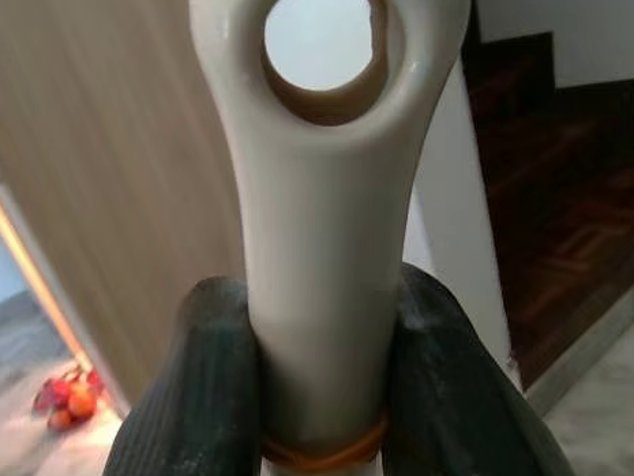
Q: What is the distance between the camera and the spot at pixel <113, 378>?
A) 1.057 meters
B) 1.546 meters
C) 2.261 meters
A: A
Q: Can you tell how far the cream broom handle @ <318, 216> is from the camera?
A) 0.117 meters
B) 0.402 meters
C) 0.063 meters
D) 0.217 meters
A: C
Q: Between the spot at pixel <101, 291> and the spot at pixel <436, 310>, which is at greater depth?
A) the spot at pixel <436, 310>
B) the spot at pixel <101, 291>
A: B
Q: How far away from the viewer does the spot at pixel <263, 62> sit?
A) 0.014 meters
B) 0.029 meters
C) 0.133 meters
D) 0.062 meters
A: D
Q: Of the spot at pixel <278, 268> and the spot at pixel <66, 81>, which one is farther from the camera?
A) the spot at pixel <66, 81>
B) the spot at pixel <278, 268>
A: A
